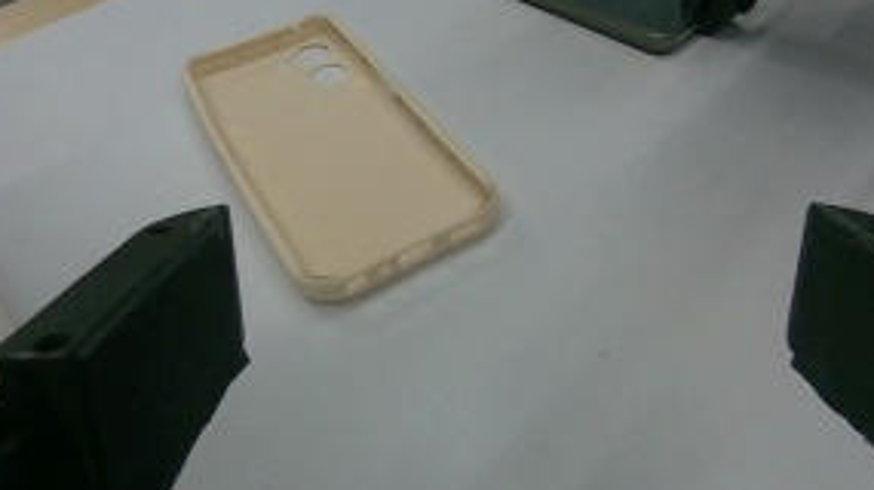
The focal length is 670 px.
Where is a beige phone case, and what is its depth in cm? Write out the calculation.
Pixel: (335, 151)
Opposite edges: (247, 198), (412, 104)
Size in pixels = √((412 - 247)² + (198 - 104)²) = 190 px
Physical size ≈ 8.3 cm
Depth = focal length · physical size / size in pixels = 670 · 8.3 / 190 = 29.3 cm
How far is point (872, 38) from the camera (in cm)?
33.2
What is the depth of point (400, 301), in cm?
22.7
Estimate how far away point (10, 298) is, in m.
0.234
